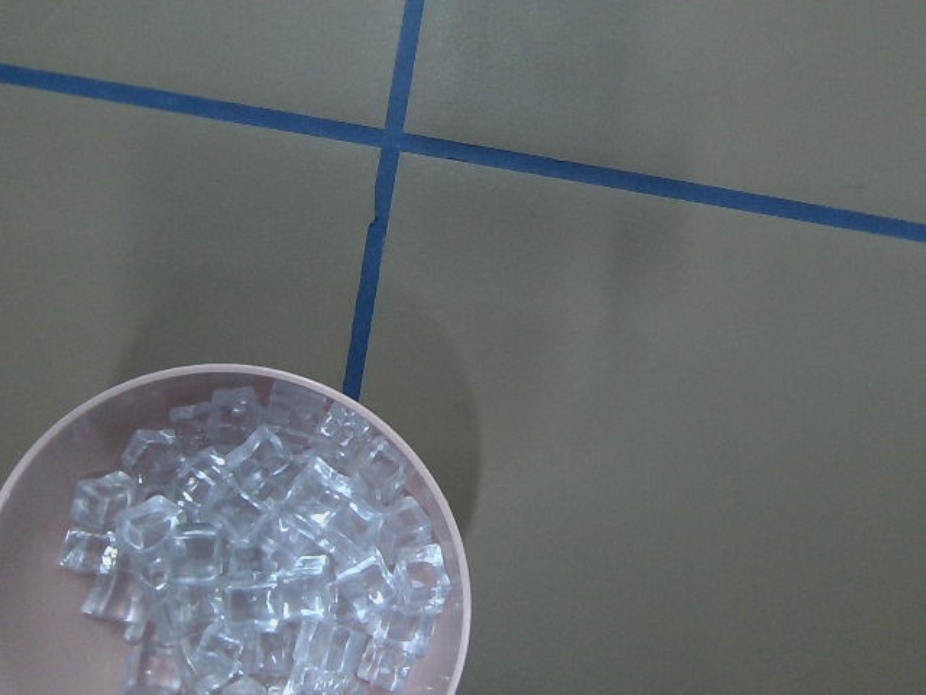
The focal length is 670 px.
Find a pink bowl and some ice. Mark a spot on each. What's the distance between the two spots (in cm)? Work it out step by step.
Pink bowl: at (55, 650), depth ≈ 30.1 cm
Ice: at (102, 498), depth ≈ 31.1 cm
Difference in the image plane ≈ 6.9 cm
Depth difference = 31.1 - 30.1 = 1.0 cm
Distance = √(difference in the image plane² + depth difference²) = √(6.9² + 1.0²) = 7.0 cm
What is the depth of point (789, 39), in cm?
36.9
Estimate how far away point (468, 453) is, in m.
0.371
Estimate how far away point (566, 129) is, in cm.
36.6
